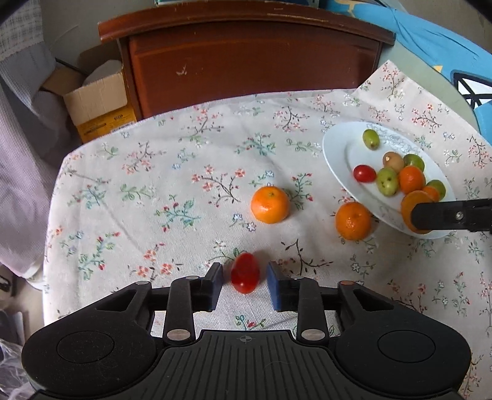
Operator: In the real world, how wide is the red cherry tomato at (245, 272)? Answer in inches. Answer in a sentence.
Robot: The red cherry tomato at (245, 272) is roughly 0.9 inches across.
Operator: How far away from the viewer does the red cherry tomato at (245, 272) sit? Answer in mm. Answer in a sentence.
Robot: The camera is separated from the red cherry tomato at (245, 272) by 155 millimetres.
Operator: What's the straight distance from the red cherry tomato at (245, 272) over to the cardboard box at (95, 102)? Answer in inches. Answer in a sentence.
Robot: The Euclidean distance from the red cherry tomato at (245, 272) to the cardboard box at (95, 102) measures 15.9 inches.
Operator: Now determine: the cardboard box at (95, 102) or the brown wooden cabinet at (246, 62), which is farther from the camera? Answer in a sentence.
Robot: Ranking the cardboard box at (95, 102) and the brown wooden cabinet at (246, 62) by depth, the farther comes out as the cardboard box.
